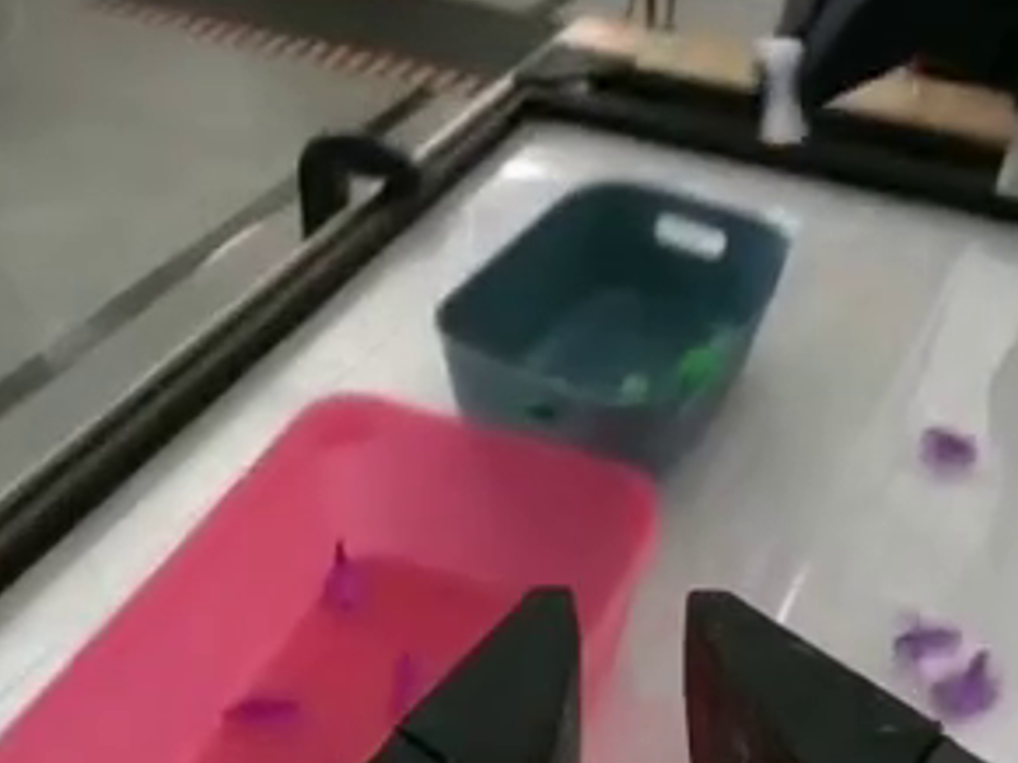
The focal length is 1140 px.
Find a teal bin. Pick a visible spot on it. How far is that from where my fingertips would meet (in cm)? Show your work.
Where the fingertips would meet: at (636, 639), depth ≈ 11.0 cm
Teal bin: at (613, 316), depth ≈ 53.0 cm
Ahead = object depth − fingertip depth = 53.0 − 11.0 = 42.0 cm
Right of the fingertips ≈ 2.8 cm
Down from the fingertips ≈ -7.7 cm
Distance = √(ahead² + right² + down²) = √(42.0² + 2.8² + (-7.7)²) = 42.8 cm
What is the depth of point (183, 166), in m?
2.430
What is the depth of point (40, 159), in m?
2.454
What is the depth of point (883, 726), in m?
0.076
